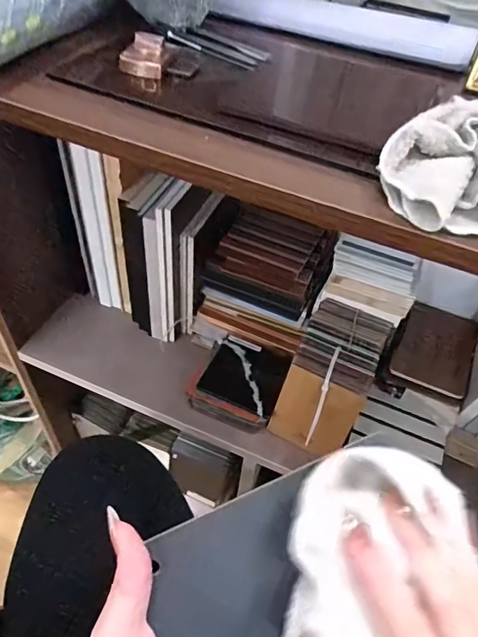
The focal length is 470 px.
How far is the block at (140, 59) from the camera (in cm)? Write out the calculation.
Edges: (119, 56), (168, 56)
Physical size ~ 4.2 cm
Apparent size = 168 - 119 = 49 px
Depth = focal length * physical size / apparent size = 470 * 4.2 / 49 = 40.3 cm
